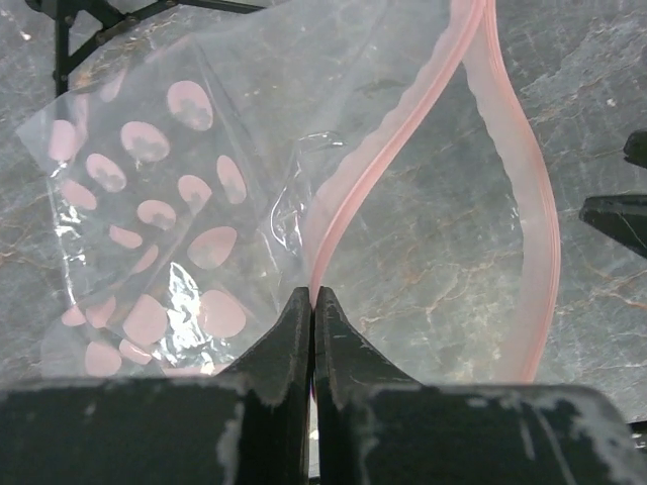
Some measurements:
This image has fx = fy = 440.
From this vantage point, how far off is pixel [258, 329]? Approximately 326 millimetres.
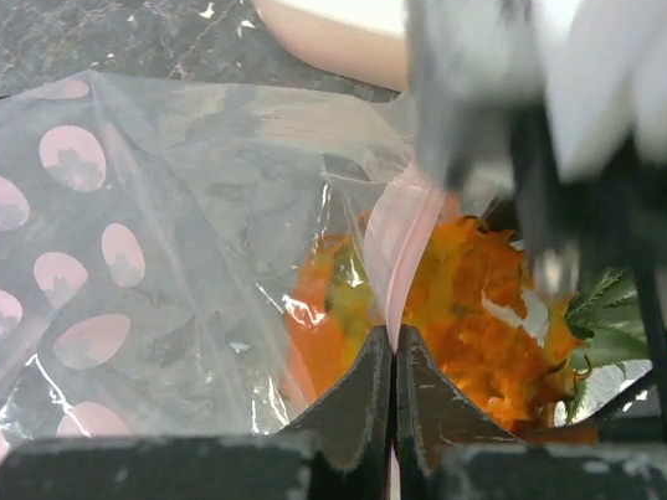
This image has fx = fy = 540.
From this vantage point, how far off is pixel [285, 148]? Approximately 340 millimetres.
